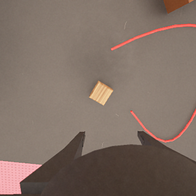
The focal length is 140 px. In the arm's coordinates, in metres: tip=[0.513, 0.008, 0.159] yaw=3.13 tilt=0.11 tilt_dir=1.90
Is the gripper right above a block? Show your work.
Block: pixel (101, 93)
Where the gripper would land: (104, 99)
Offset right in the image ≈ -0.005 m
Offset up in the image ≈ 0.010 m
Image right, in the arm's axes = (cos(yaw), sin(yaw)) = (cos(3.13), sin(3.13)) = (-1.000, 0.012)
Image up, in the arm's axes = (-sin(yaw), cos(yaw)) = (-0.012, -1.000)
Move = offset right × image right + offset up × image up = -0.005 × (-1.000, 0.012) + 0.010 × (-0.012, -1.000) = (0.005, -0.010) m
Goal = tip + move = (0.513, 0.008) + (0.005, -0.010) = (0.518, -0.002) m
Distance to move = √(0.005² + (-0.010)²) = 0.011 m
Lined up (within 0.02 m)? 0.011 < 0.02, so yes
